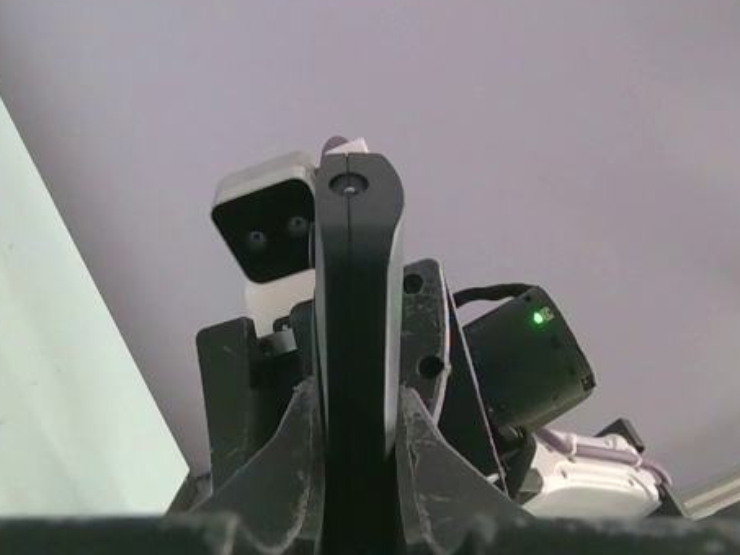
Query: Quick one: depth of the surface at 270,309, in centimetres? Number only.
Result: 27
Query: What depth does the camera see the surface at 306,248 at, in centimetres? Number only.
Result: 27
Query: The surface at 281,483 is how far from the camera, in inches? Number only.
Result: 4
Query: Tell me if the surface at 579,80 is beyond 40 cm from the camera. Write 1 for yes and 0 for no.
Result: 1
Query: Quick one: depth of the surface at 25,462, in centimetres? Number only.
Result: 45
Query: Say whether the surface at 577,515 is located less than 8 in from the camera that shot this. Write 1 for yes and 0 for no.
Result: 0
